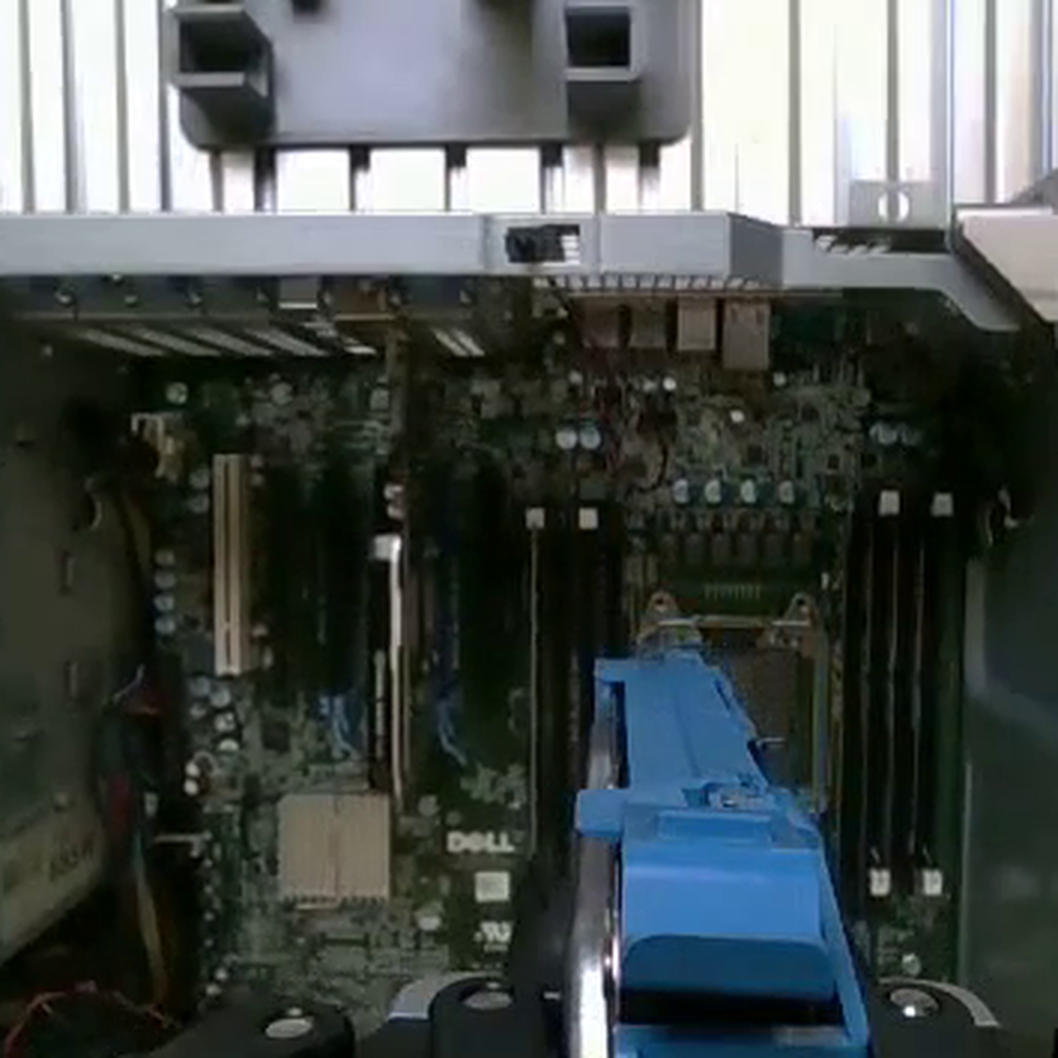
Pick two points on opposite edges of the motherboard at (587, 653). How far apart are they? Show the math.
True span ≈ 31.5 cm
Opposite edges: (163, 684), (953, 627)
Span in the image = √((953 - 163)² + (684 - 627)²) = 792 px
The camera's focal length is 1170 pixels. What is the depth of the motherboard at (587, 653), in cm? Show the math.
Distance = focal length × true span / span in the image = 1170 × 31.5 / 792 = 46.5 cm
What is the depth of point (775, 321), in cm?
44.8
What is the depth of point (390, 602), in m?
0.40
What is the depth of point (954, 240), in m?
0.32
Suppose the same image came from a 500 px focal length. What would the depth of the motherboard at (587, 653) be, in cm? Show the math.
Distance = focal length × true span / span in the image = 500 × 31.5 / 792 = 19.9 cm
